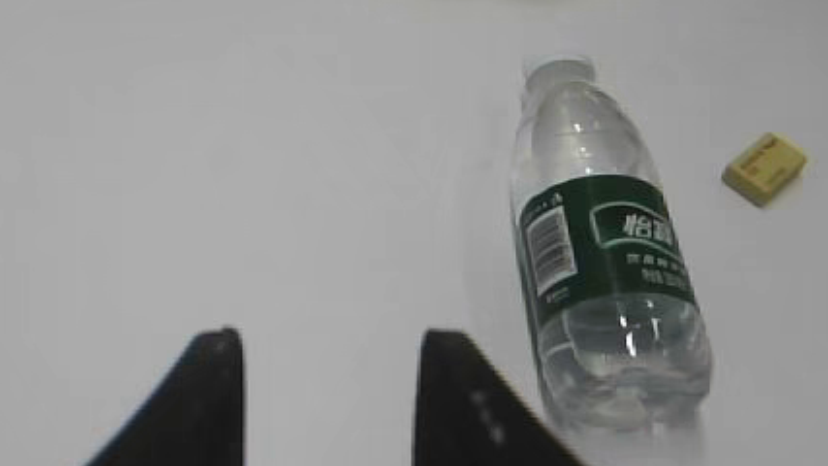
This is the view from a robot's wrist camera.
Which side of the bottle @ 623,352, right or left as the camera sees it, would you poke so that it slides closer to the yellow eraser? Left.
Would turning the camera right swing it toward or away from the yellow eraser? Toward.
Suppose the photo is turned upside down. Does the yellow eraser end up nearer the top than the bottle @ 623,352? No.
